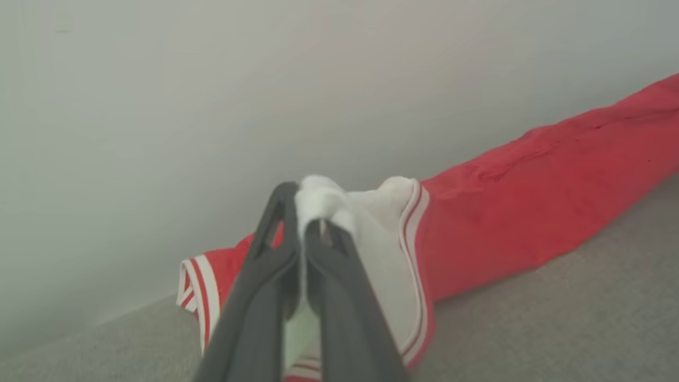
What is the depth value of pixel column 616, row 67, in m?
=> around 0.542 m
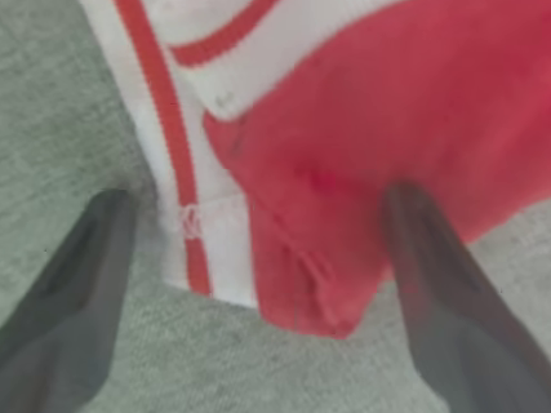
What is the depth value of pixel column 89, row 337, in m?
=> around 0.083 m
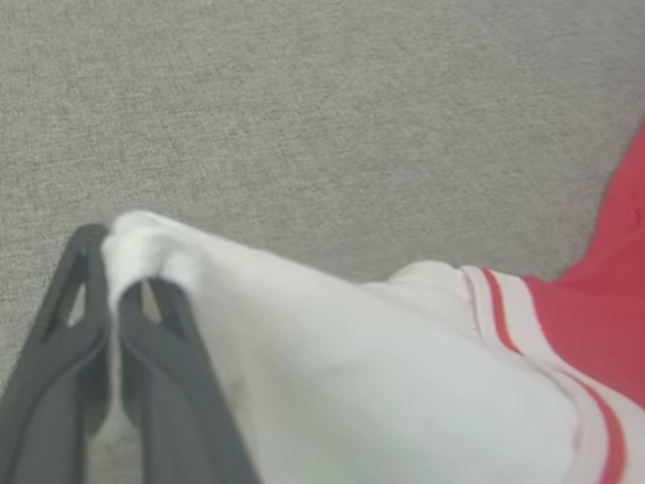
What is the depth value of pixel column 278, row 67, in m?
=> around 0.256 m
